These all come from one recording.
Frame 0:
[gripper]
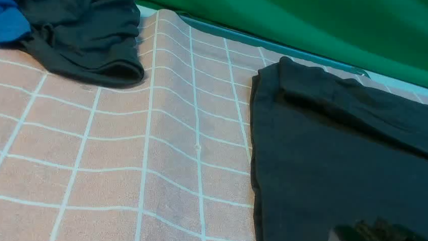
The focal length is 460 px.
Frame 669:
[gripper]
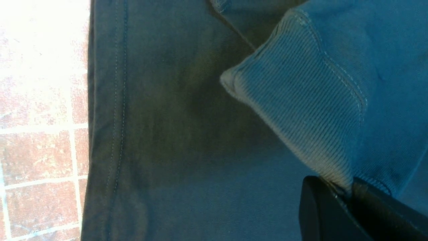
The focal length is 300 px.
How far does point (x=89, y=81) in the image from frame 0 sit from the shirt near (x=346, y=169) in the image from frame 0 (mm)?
about 264 millimetres
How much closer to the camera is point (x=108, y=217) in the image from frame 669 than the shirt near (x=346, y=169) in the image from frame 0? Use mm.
204 millimetres
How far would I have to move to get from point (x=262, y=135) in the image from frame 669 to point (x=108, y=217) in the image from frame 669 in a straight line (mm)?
about 152 millimetres
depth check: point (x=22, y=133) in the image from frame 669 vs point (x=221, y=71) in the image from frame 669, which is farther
point (x=221, y=71) in the image from frame 669
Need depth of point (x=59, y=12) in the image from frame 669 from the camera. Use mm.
about 210 millimetres
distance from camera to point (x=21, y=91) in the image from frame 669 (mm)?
about 212 millimetres
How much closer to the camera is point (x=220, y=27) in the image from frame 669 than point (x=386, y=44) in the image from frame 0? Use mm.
418 millimetres
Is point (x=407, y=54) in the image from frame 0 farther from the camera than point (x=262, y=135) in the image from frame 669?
yep
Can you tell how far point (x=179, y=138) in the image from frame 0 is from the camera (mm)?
about 406 millimetres
